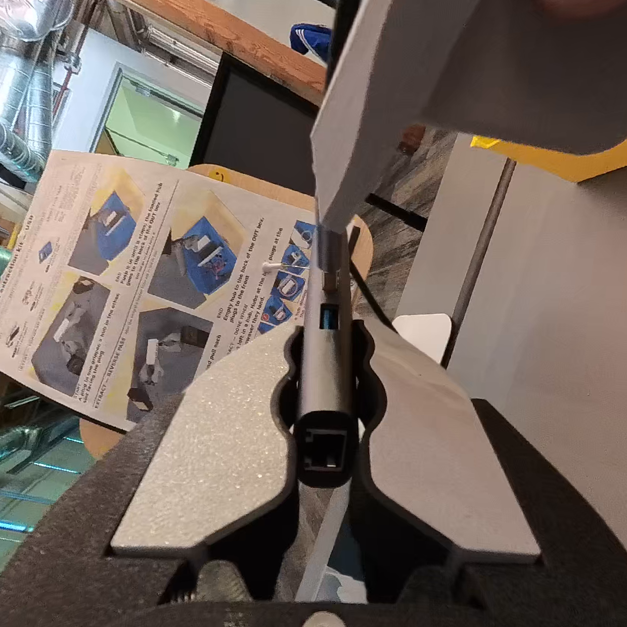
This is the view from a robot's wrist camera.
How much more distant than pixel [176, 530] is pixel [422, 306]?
48.1 centimetres
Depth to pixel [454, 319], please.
46.4 centimetres
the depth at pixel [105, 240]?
47.4 centimetres
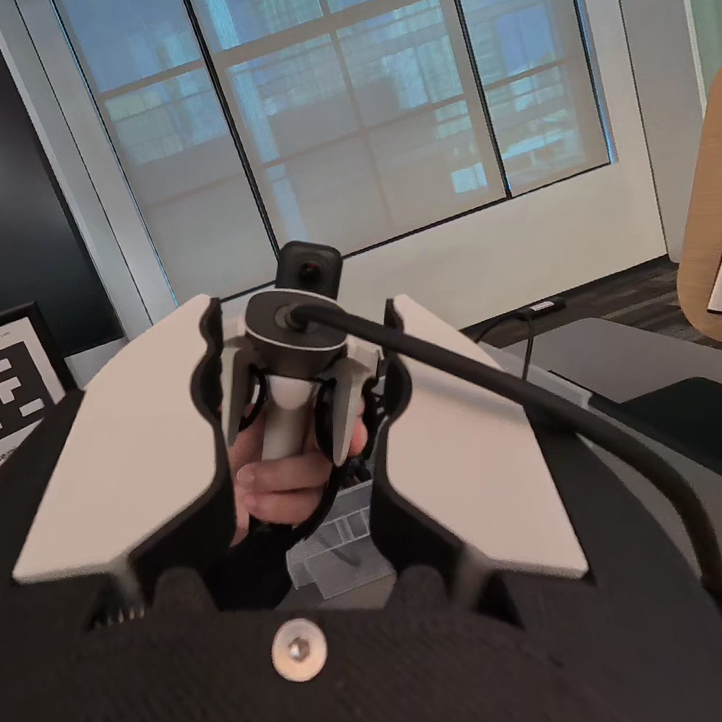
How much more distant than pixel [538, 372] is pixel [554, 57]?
246.5 centimetres
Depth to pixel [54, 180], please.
124.2 centimetres
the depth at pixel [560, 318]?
299.0 centimetres
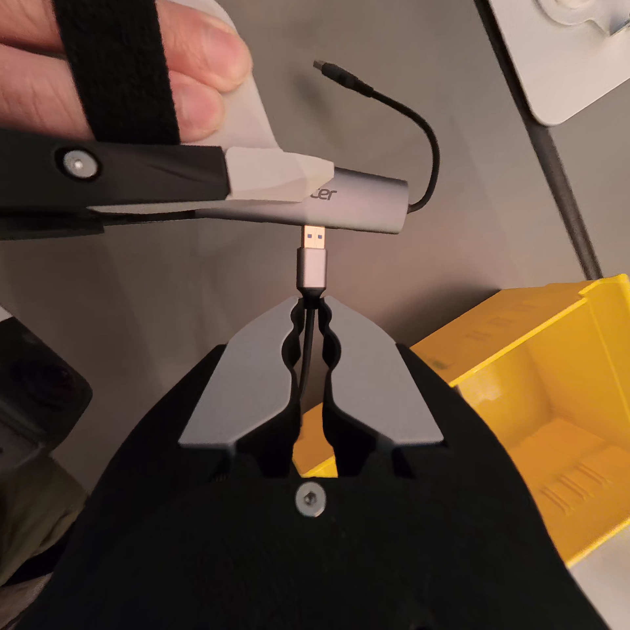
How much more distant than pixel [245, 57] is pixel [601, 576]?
33.5 centimetres
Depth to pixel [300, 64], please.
23.8 centimetres
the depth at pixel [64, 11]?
5.8 centimetres
